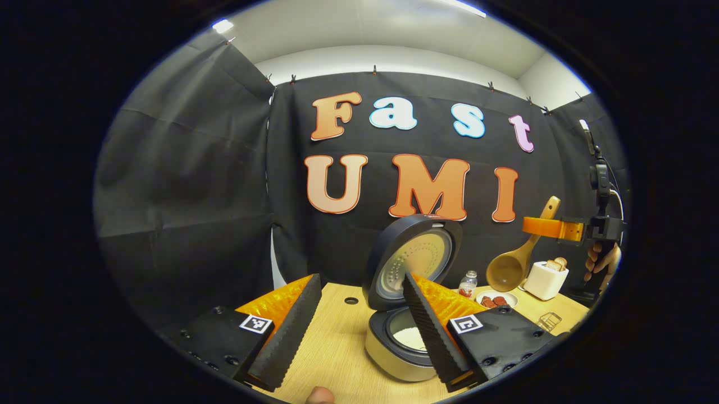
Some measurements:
Query: How far back from the lens is the spot at pixel 355,93? [millimeters]
Result: Roughly 831 millimeters
Query: Looking at this photo, is the spot at pixel 276,88 or the spot at pixel 456,82 farther from where the picture was taken?
Result: The spot at pixel 276,88
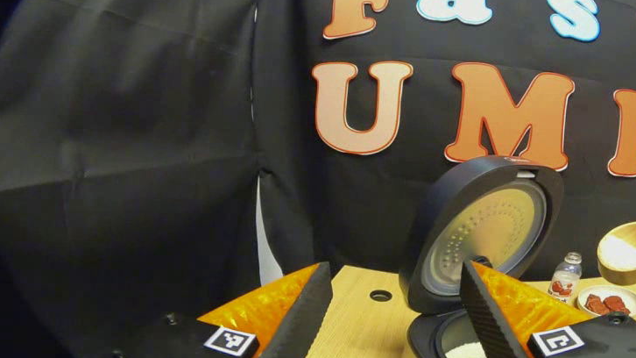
Query: How far back from the lens is the spot at pixel 552,163? [millimeters]
Result: Roughly 554 millimeters
Query: Looking at this photo, is the spot at pixel 186,14 or the spot at pixel 487,225 farther from where the picture was taken?
Result: The spot at pixel 186,14
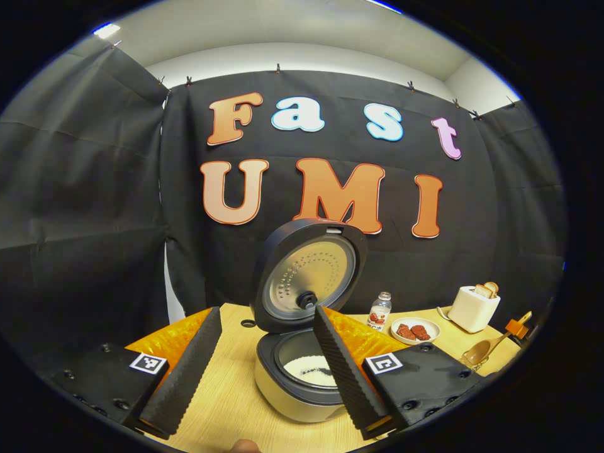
Query: How far back from the lens is the spot at pixel 341,224? [millimeters]
Result: Roughly 318 millimeters
Query: Looking at this photo, is the spot at pixel 115,258 or the spot at pixel 379,154 farther from where the picture was taken?
Result: The spot at pixel 379,154
